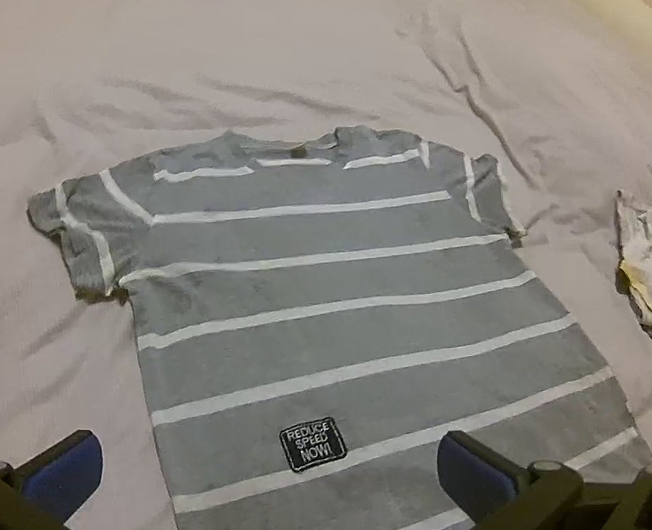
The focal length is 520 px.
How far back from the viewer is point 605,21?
127.7cm

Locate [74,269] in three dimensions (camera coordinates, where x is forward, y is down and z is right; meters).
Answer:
(0.473, 0.000, -0.247)

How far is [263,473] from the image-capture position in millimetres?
396

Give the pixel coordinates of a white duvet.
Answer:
(211, 48)

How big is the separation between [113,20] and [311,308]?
0.67 meters

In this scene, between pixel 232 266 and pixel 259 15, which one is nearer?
pixel 232 266

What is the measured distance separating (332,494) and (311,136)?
0.48 meters

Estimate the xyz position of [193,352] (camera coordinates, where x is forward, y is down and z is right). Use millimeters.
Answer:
(450, 77, -118)

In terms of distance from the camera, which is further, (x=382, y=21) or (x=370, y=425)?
(x=382, y=21)

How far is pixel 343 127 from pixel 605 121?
1.726 feet

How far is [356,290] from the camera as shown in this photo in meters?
0.54

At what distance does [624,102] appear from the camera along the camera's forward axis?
0.91 metres

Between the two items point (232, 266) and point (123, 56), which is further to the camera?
point (123, 56)

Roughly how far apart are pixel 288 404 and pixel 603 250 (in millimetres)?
540

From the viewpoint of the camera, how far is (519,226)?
682 millimetres

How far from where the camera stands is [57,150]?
1.909 feet

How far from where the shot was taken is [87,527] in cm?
33.2

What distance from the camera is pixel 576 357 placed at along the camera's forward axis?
54.4 cm
